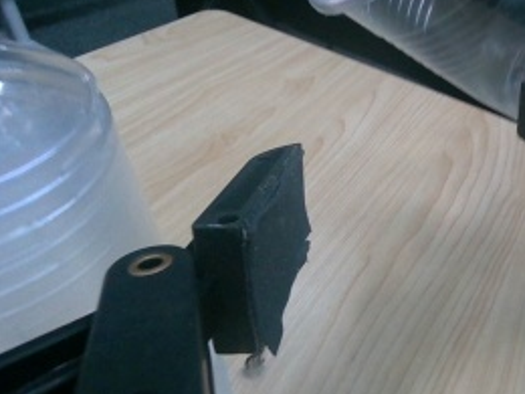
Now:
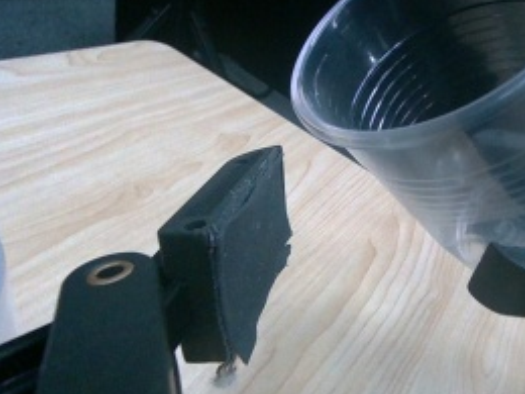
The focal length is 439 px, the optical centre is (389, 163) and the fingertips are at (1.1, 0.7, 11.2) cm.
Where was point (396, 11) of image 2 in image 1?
out of view
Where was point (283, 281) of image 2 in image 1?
[366, 199]
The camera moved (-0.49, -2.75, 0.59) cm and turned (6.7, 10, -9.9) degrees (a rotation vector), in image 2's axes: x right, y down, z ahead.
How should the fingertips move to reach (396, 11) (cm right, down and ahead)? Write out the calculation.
In image 1: out of view, so can't triangulate
Depth ~ 12.6 cm
Right of the camera = (x - centre x) * depth / focal length = (396 - 389) * 12.6 / 439 = 0.2 cm
Down from the camera = (y - centre y) * depth / focal length = (11 - 163) * 12.6 / 439 = -4.4 cm
From the fingertips = (right, down, depth) - fingertips = (0.2, -4.4, 12.6) - (1.1, 0.7, 11.2) = (-0.9, -5.1, 1.4) cm
Would closing now pinch that exact spot? no
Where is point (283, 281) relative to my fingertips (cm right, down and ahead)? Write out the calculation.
In image 1: (366, 199)
Lens distortion: small
Without the rotation = (366, 199) rotated by (-6.7, -10, 9.9) degrees = (276, 241)
Disparity in y = 241 - 281 = -40 px
Pixels from centre = 241 - 163 = 78 px
Depth = (focal length * move down - pixels from centre * move ahead) / disparity = (439 * (-2.75) - 78 * 0.59) / (-40) = (-1207.25 - 46.02) / (-40) = -1253.27 / (-40) = 31.3 cm
Right of the camera = (x - centre x) * depth / focal length = (283 - 389) * 31.3 / 439 = -7.6 cm
Down from the camera = (y - centre y) * depth / focal length = (281 - 163) * 31.3 / 439 = 8.4 cm
From the fingertips = (right, down, depth) - fingertips = (-7.6, 8.4, 31.3) - (1.1, 0.7, 11.2) = (-8.7, 7.7, 20.1) cm
Would closing now pinch that exact spot? no
